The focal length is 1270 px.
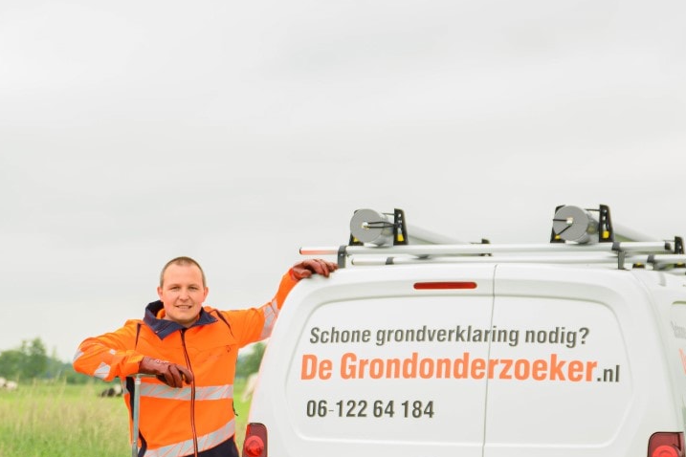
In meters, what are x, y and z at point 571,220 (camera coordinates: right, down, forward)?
(1.11, -0.03, 6.42)

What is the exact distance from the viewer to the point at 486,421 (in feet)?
19.0

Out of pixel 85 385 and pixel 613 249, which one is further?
pixel 85 385

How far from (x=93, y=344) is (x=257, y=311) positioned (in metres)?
0.89

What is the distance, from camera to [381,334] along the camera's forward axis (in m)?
6.05

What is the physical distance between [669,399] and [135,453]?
2.52m

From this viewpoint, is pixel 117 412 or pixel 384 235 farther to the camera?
pixel 117 412

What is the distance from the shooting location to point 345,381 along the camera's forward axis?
602 centimetres

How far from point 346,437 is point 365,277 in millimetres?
779

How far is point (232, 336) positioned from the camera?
6327 mm

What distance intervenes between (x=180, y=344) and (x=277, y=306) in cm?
55

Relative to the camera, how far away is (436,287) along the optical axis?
239 inches

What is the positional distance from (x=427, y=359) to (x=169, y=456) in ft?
4.39

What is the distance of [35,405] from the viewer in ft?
68.9

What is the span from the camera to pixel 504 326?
591 cm

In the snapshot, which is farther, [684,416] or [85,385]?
[85,385]

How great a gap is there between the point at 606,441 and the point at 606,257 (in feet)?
3.12

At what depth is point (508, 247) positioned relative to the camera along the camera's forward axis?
633 centimetres

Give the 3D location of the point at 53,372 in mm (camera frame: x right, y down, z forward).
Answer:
(-5226, 2590, 22429)

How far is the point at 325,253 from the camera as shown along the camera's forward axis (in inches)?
252

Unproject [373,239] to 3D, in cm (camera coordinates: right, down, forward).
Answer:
(15, 6, 670)
